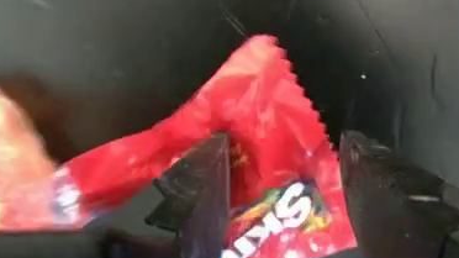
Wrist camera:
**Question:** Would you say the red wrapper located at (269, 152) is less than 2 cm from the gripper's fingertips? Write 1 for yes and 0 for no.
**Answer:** 1

